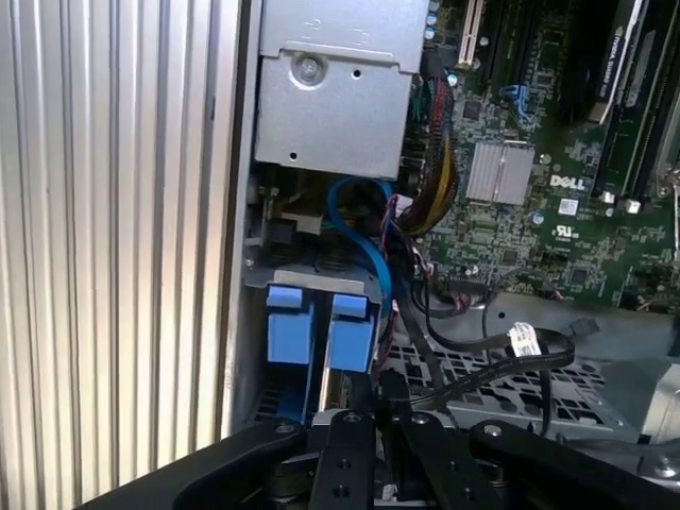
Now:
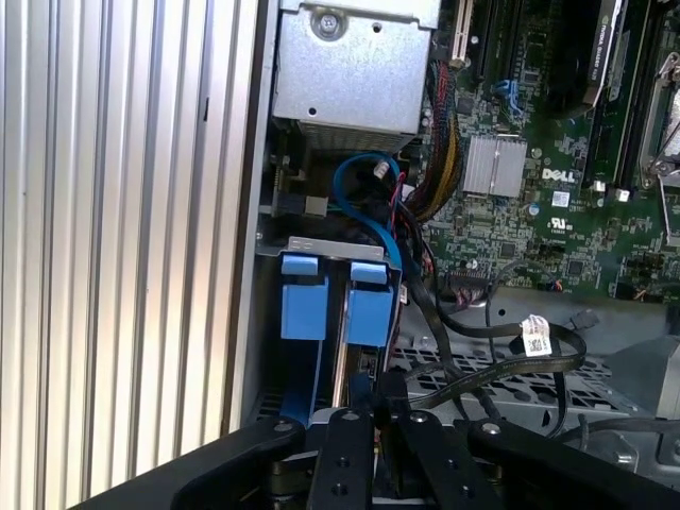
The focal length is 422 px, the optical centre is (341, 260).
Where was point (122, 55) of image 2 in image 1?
[130, 56]
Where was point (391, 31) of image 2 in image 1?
[371, 75]
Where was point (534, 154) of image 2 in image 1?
[543, 160]
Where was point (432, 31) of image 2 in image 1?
[414, 74]
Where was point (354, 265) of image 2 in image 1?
[336, 297]
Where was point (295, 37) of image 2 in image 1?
[276, 82]
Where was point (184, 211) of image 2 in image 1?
[193, 210]
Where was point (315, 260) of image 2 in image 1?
[299, 293]
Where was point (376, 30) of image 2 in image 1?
[356, 75]
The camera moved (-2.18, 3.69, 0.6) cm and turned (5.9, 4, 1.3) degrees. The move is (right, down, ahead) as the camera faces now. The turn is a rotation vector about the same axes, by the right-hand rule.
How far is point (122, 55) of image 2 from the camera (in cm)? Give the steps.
Same point in image 1: (130, 56)
Lens distortion: small
Corrected for the turn = (130, 56) rotated by (-5.9, -4, -1.3) degrees = (98, 106)
Parallax in y = 106 - 55 = 51 px
Pixels from centre = 106 - 260 = -154 px
Depth = (focal length * move down - pixels from centre * move ahead) / parallax = (422 * 3.69 - (-154) * 0.6) / 51 = (1557.18 - (-92.4)) / 51 = 1649.58 / 51 = 32.3 cm
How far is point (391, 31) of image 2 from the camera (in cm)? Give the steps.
Same point in image 1: (371, 75)
Lens distortion: small
Corrected for the turn = (371, 75) rotated by (-5.9, -4, -1.3) degrees = (337, 125)
Parallax in y = 125 - 31 = 94 px
Pixels from centre = 125 - 260 = -135 px
Depth = (focal length * move down - pixels from centre * move ahead) / parallax = (422 * 3.69 - (-135) * 0.6) / 94 = (1557.18 - (-81)) / 94 = 1638.18 / 94 = 17.4 cm
